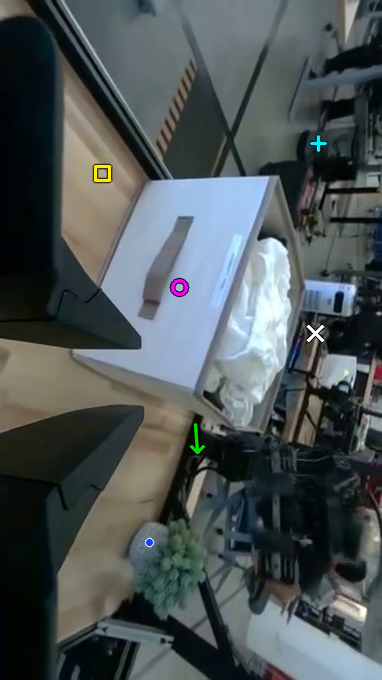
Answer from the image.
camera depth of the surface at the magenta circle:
41.5 centimeters
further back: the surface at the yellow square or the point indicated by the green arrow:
the point indicated by the green arrow
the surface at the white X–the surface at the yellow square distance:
198.3 centimeters
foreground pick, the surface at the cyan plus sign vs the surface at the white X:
the surface at the white X
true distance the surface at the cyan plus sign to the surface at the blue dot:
422.0 centimeters
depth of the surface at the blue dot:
67.5 centimeters
